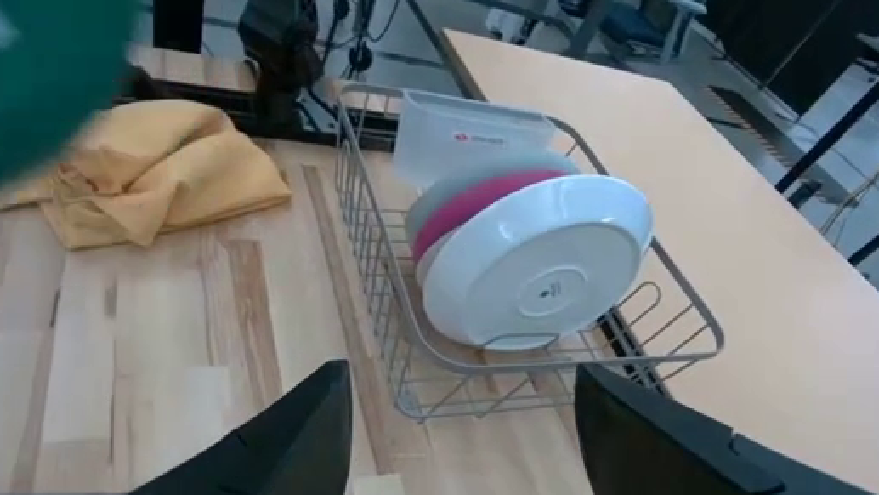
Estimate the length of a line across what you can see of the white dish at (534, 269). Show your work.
Actual size ~ 22.0 cm
Edges: (431, 319), (650, 209)
Size in the image = sqrt((650 - 431)**2 + (319 - 209)**2) = 245 px
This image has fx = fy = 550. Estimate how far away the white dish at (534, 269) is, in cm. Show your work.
Depth = focal length * actual size / size in the image = 550 * 22.0 / 245 = 49.4 cm
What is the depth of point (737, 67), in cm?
391.6
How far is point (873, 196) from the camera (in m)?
3.177
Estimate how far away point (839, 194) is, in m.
3.286
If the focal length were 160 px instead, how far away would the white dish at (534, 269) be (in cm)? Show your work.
Depth = focal length * actual size / size in the image = 160 * 22.0 / 245 = 14.4 cm
